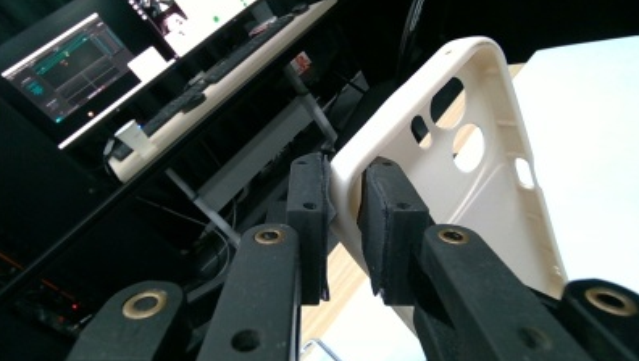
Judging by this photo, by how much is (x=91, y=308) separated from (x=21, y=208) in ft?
1.831

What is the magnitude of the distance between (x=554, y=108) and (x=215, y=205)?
144.2 centimetres

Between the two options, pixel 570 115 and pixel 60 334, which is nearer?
pixel 570 115

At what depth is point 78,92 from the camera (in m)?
1.275

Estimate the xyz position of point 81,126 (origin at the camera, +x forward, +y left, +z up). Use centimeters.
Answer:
(129.8, 88.4, 20.1)

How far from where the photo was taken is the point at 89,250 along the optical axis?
59.15 inches

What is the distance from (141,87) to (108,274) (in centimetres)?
85.1

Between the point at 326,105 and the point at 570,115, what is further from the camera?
the point at 326,105

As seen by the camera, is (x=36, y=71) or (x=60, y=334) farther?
(x=60, y=334)

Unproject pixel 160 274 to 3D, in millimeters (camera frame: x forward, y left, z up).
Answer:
(1634, 745, -443)

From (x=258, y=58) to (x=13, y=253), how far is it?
128.6 cm

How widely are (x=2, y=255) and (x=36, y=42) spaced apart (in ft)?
2.849

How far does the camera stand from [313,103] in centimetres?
177.1

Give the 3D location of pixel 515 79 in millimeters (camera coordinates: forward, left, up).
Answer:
(530, -298, 153)

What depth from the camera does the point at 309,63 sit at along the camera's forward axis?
1.961m

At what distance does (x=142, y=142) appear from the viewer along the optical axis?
111.7cm

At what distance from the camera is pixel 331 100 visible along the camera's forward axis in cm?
243.7

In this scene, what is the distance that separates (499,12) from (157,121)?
117.1cm

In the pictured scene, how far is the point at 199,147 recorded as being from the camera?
5.386 ft

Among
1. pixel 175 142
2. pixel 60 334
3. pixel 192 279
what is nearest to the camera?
pixel 175 142

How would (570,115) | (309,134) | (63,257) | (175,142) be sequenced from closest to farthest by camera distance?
(570,115)
(63,257)
(175,142)
(309,134)

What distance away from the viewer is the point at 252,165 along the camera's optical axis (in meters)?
1.718

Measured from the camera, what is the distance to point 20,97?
1188 millimetres
